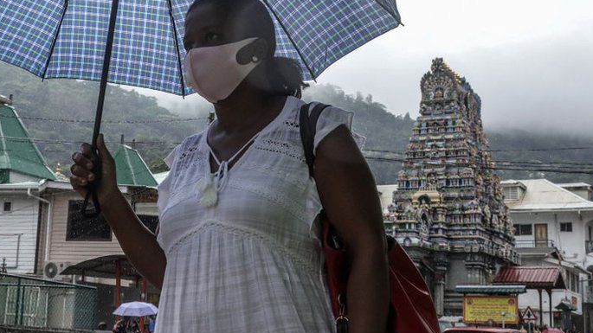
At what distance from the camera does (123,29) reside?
11.0 feet

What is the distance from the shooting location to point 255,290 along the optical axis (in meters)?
2.04

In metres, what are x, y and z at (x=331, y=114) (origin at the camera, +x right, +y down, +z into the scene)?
(0.10, -0.14, 2.23)

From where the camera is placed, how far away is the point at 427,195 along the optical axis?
107 feet

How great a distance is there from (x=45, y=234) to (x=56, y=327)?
1116 centimetres

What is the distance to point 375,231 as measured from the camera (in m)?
2.07

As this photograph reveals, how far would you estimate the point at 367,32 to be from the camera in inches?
117

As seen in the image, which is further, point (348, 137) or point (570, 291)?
point (570, 291)

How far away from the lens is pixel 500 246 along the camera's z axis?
111 feet

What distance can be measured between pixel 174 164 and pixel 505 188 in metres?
59.2

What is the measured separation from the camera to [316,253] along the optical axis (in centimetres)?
216

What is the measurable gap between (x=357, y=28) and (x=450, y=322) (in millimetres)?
25942

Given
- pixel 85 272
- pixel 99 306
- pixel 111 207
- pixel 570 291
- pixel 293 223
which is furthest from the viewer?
pixel 570 291

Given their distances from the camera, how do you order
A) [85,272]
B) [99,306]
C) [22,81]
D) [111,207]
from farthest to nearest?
[22,81] → [99,306] → [85,272] → [111,207]

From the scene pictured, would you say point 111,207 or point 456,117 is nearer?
point 111,207

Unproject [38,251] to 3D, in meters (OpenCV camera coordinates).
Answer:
(-8.71, 2.87, 28.56)

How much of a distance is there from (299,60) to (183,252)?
46.3 inches

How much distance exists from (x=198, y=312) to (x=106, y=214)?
70 centimetres

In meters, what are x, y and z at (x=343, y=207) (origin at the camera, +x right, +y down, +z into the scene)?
(0.12, 0.10, 2.10)

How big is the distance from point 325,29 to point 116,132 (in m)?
70.3

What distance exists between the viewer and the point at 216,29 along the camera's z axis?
2311 mm

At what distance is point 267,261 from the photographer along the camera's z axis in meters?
2.06

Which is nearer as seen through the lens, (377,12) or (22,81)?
(377,12)
